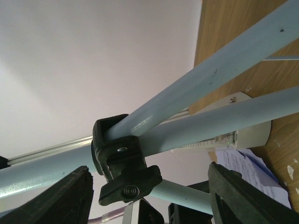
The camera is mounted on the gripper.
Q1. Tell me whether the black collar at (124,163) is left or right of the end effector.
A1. Left.

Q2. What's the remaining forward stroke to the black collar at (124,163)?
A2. 0.5 inches.

